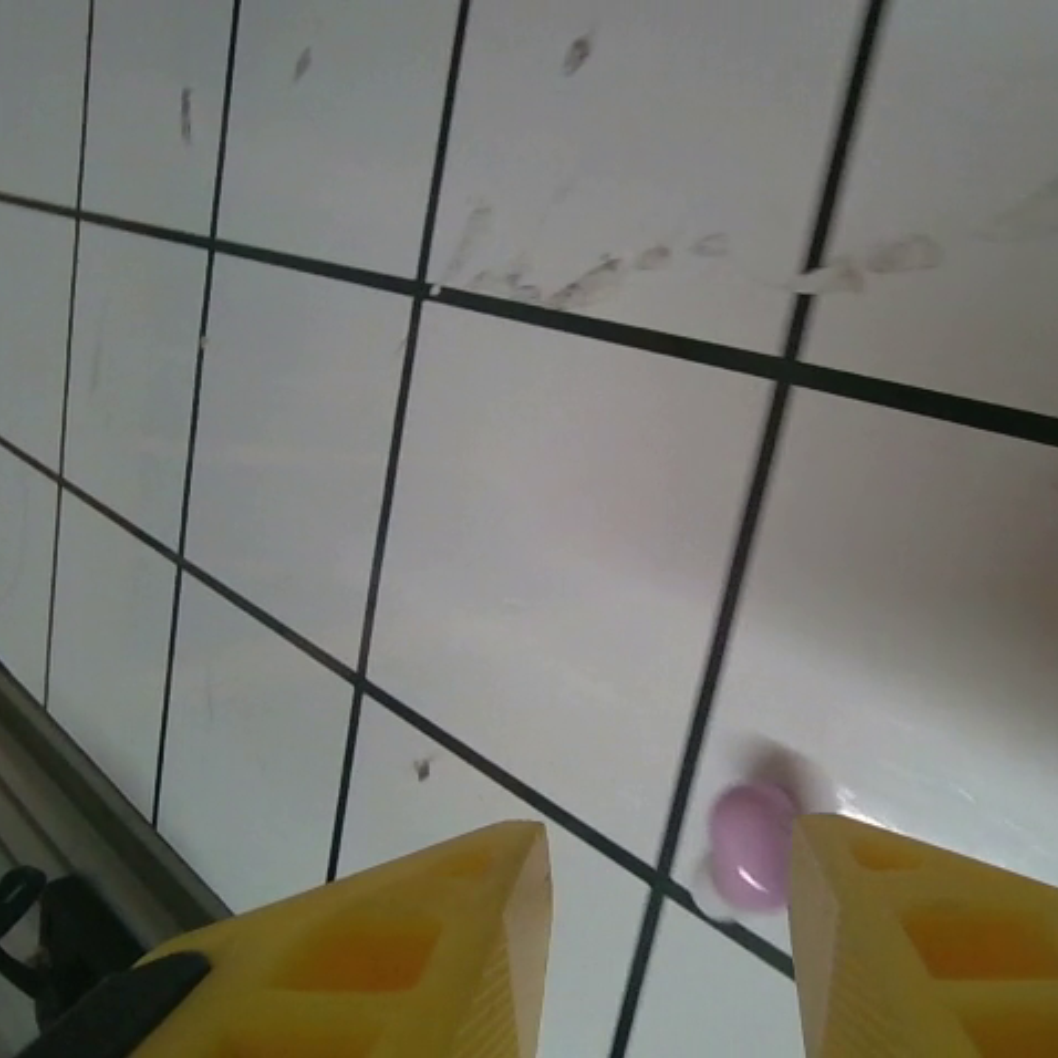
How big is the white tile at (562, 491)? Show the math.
True span ≈ 9.4 cm
Edges: (499, 761), (598, 343)
Apparent span = √((598 - 499)² + (761 - 343)²) = 430 px
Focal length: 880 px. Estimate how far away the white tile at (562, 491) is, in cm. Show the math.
Distance from the camera = focal length · true span / apparent span = 880 · 9.4 / 430 = 19.2 cm
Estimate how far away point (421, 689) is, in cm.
21.0
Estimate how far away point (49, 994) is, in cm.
33.0
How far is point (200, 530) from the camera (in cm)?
27.3
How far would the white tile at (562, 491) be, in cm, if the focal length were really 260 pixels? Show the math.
Distance from the camera = focal length · true span / apparent span = 260 · 9.4 / 430 = 5.7 cm
